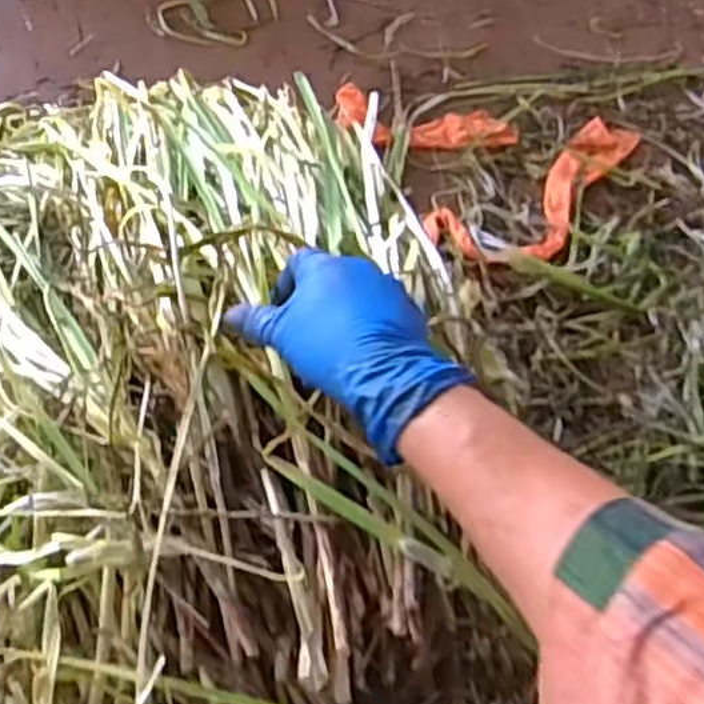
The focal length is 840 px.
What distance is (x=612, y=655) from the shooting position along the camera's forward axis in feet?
1.032

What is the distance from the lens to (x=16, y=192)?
64.2 centimetres

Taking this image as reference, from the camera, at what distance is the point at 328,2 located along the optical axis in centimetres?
136.5

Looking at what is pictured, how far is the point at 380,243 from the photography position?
1.916 feet

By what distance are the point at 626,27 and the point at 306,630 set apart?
4.262ft

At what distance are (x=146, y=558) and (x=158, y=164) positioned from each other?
11.32 inches

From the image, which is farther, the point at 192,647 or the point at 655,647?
the point at 192,647

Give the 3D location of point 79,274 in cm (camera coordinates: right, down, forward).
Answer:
(-19.1, -5.4, 56.9)

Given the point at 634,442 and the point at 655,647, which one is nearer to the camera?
the point at 655,647

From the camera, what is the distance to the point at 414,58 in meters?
1.319

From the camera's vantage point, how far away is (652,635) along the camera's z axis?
31.0cm

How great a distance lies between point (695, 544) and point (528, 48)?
1220 millimetres

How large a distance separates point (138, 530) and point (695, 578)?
0.285 m

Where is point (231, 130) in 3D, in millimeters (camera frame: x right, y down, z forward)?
(-96, -177, 648)

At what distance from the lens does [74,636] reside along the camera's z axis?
0.507m

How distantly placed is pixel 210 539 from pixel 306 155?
11.99 inches

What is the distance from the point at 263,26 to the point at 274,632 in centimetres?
106.6

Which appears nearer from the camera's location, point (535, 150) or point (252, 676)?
point (252, 676)

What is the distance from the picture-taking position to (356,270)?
1.487 ft

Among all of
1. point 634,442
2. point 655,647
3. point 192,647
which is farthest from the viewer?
point 634,442

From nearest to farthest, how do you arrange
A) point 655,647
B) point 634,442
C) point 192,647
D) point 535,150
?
point 655,647
point 192,647
point 634,442
point 535,150

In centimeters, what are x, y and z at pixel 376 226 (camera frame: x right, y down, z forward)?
(1.4, -9.0, 59.6)

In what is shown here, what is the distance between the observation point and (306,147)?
2.160 ft
